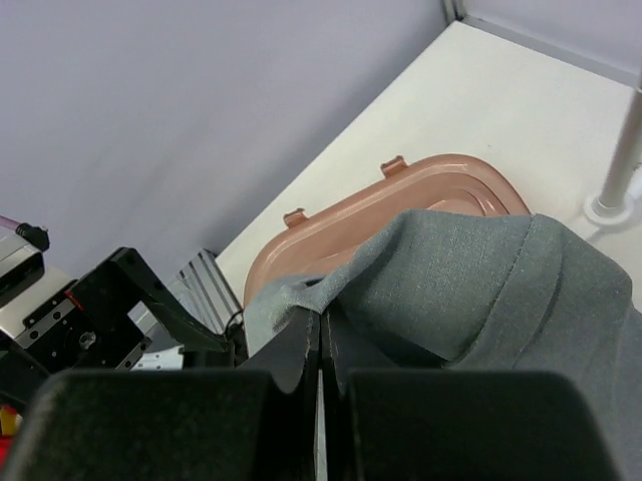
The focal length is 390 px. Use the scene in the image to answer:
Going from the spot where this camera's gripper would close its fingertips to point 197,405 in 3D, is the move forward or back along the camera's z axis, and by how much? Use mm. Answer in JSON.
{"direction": "back", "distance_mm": 117}

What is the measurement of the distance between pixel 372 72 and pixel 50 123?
1.921 ft

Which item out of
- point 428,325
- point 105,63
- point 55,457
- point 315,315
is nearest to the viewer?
point 55,457

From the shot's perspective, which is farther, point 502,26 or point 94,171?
point 502,26

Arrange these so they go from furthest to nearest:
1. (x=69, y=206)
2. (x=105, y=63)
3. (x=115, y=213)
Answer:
(x=115, y=213) → (x=69, y=206) → (x=105, y=63)

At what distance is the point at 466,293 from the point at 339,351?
0.263 ft

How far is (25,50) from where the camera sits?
0.492 m

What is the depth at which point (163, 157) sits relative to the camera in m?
0.684

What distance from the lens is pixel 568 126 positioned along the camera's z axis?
1.975ft

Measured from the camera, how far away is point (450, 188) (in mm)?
584

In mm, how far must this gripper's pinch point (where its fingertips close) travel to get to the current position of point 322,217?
479

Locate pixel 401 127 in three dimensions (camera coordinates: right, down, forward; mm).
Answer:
(146, -224, 749)

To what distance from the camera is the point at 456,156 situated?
0.548 metres

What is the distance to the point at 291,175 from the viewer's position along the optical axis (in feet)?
2.874

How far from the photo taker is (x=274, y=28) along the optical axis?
0.646 metres

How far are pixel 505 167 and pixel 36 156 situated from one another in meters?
0.715

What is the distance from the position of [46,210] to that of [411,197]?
587 mm

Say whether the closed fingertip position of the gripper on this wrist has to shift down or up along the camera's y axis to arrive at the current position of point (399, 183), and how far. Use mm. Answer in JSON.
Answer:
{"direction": "up", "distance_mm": 110}

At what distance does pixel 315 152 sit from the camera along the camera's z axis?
0.866 m

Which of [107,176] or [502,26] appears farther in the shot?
[502,26]

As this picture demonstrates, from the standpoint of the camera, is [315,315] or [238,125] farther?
[238,125]

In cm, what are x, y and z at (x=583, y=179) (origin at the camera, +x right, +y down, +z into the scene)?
(37.3, -9.4, 56.2)

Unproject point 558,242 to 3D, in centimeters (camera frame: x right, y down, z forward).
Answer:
(8.8, -0.1, 14.7)

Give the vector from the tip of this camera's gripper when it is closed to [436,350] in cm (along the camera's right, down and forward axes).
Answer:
(4.6, 2.2, 0.5)

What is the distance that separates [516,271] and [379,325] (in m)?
0.056

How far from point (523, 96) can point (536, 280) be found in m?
0.627

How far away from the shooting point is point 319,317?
114 mm
